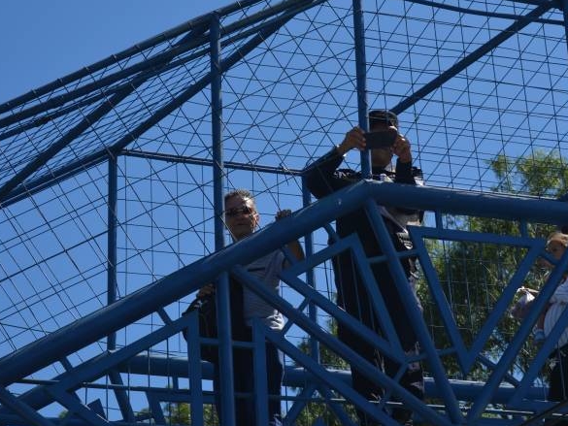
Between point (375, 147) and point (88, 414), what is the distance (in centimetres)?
270

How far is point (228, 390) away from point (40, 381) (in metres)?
1.22

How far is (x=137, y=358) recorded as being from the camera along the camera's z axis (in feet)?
36.8

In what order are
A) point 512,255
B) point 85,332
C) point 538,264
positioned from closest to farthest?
point 85,332, point 538,264, point 512,255

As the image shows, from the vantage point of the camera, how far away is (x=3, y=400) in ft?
30.2

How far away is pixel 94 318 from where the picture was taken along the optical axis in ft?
30.9

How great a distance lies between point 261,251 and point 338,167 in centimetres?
123

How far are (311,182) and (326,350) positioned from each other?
5911 millimetres

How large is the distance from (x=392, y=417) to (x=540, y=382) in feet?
12.4

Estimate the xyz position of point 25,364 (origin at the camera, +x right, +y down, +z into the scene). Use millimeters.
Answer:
(-1664, 978, 9292)

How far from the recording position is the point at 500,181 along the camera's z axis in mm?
10987

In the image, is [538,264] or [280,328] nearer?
[280,328]

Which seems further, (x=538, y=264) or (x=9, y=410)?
(x=538, y=264)

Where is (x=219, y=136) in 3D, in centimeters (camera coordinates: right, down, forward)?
(-45, -54, 1014)

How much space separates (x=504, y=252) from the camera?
22916mm

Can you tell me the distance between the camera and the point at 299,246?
34.9ft

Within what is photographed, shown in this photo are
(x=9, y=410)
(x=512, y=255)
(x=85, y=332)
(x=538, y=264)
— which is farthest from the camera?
(x=512, y=255)

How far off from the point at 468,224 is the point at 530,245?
12369mm

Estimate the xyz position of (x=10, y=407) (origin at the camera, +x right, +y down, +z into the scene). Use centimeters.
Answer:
(-174, 124, 919)

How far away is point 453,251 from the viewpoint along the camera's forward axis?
20163 millimetres

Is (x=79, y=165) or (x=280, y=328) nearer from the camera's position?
(x=280, y=328)

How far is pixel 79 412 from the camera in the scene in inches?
366

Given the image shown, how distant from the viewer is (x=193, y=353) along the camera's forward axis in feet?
31.2
